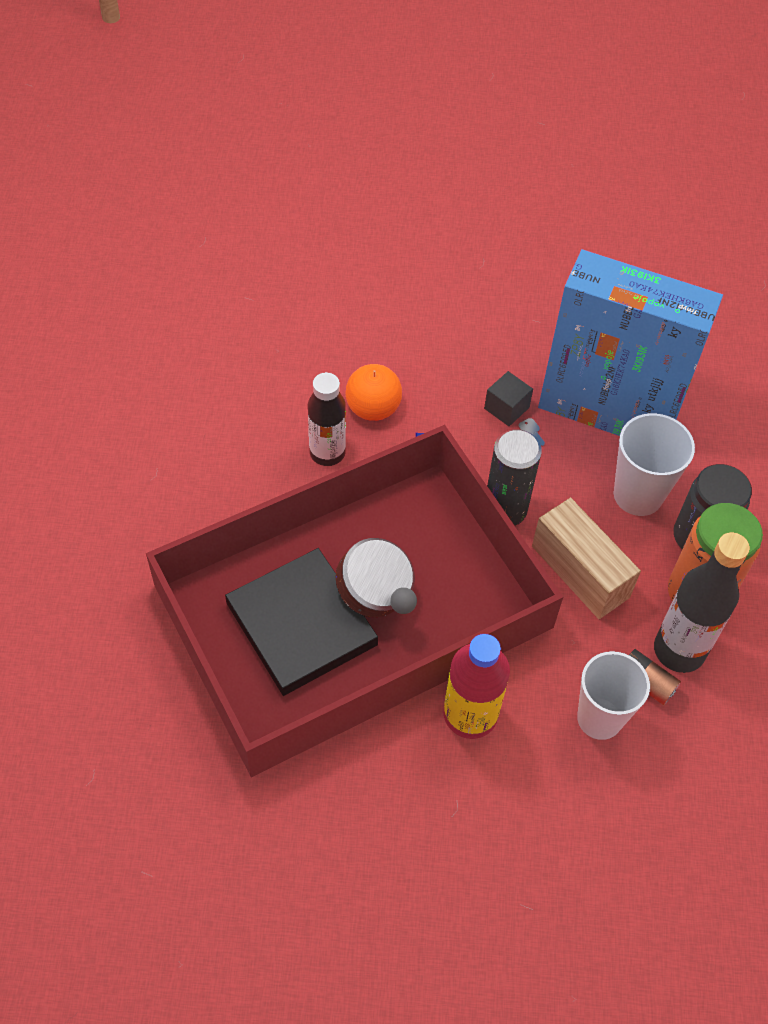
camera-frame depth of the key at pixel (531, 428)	5.2 ft
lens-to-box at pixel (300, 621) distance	4.6 ft
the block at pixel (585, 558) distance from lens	4.6 ft
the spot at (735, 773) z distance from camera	4.4 ft
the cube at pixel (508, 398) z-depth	5.1 ft
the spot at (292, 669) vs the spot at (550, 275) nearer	The spot at (292, 669)
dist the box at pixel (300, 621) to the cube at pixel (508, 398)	1.3 ft
